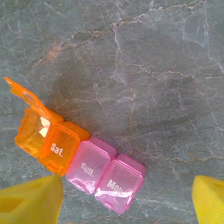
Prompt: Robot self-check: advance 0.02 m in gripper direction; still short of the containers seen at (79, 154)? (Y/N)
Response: Y

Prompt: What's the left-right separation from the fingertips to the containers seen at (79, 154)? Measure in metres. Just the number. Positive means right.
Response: -0.039

